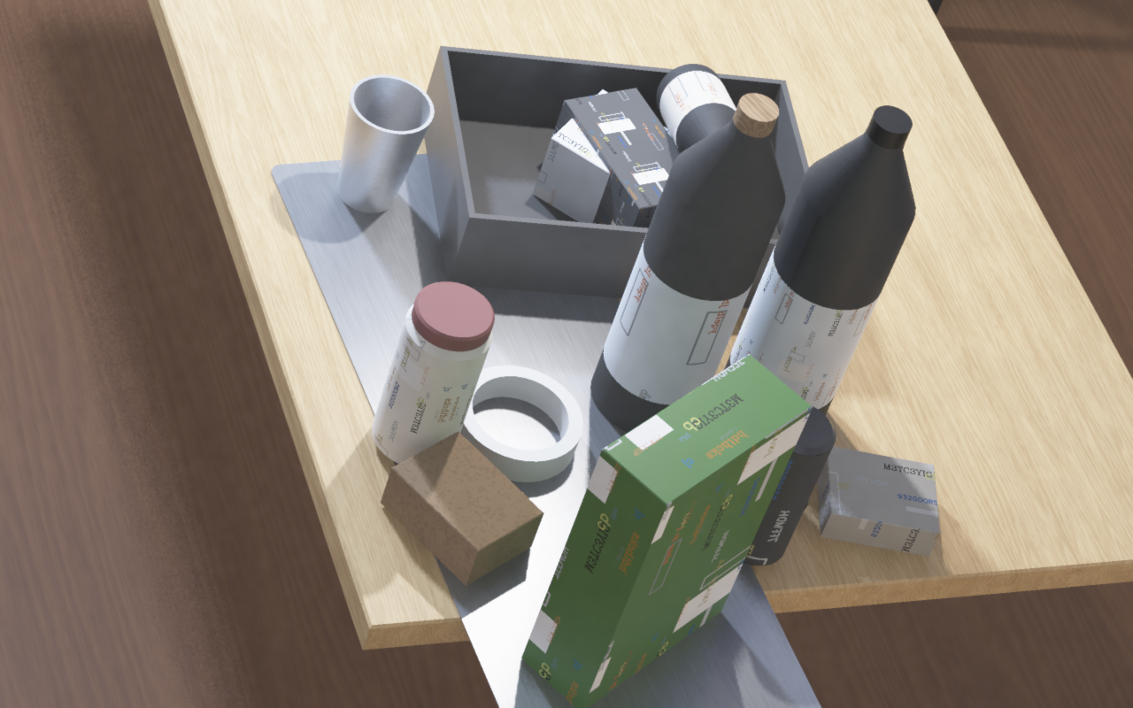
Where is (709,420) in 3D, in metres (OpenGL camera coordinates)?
(0.098, -0.046, -2.336)

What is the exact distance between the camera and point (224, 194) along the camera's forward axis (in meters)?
2.71

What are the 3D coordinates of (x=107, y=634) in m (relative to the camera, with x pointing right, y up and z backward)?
(-0.473, -0.290, -3.506)

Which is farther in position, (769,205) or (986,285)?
(986,285)

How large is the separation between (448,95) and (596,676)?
0.57 m

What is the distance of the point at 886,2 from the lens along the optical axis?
10.180 feet

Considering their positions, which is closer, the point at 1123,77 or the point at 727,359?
the point at 727,359

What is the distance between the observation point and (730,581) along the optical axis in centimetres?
249.6

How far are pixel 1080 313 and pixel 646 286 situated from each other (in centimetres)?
49.5

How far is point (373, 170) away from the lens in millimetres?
2691

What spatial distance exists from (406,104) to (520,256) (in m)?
0.15

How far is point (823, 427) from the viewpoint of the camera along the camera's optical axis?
8.195 ft

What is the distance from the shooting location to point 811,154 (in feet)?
9.60

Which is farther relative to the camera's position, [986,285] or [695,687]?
[986,285]

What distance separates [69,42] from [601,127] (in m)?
1.51

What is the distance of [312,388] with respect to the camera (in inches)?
101.74

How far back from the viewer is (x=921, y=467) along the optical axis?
104.39 inches
